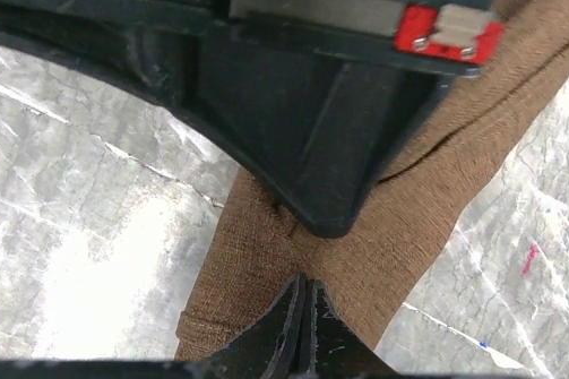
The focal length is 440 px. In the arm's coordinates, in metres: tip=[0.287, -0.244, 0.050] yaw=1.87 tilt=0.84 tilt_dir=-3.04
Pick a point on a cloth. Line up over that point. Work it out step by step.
Cloth: at (555, 5)
Where the gripper would land: (293, 272)
Error right in the image ≈ 0.099 m
Error up in the image ≈ 0.109 m
Image right, in the arm's axes = (cos(yaw), sin(yaw)) = (cos(1.87), sin(1.87)) = (-0.295, 0.956)
Image up, in the arm's axes = (-sin(yaw), cos(yaw)) = (-0.956, -0.295)
Move = error right × image right + error up × image up = 0.099 × (-0.295, 0.956) + 0.109 × (-0.956, -0.295) = (-0.133, 0.062) m
Goal = tip + move = (0.287, -0.244) + (-0.133, 0.062) = (0.154, -0.182) m
Distance to move = √((-0.133)² + 0.062²) = 0.147 m
Already lined up (within 0.02 m)? 0.147 ≥ 0.02, so no
